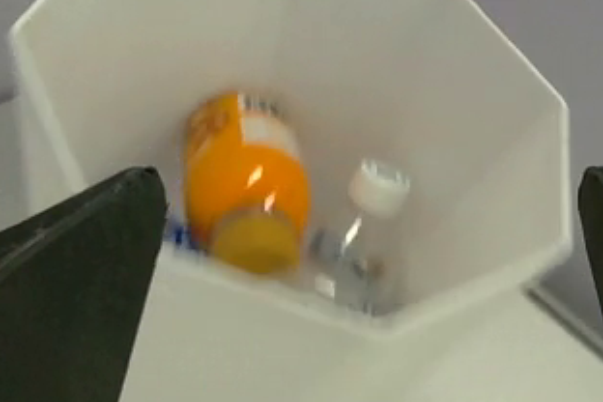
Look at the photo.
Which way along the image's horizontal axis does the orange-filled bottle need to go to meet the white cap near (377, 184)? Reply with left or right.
right
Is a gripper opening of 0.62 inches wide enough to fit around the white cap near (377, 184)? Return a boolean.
false
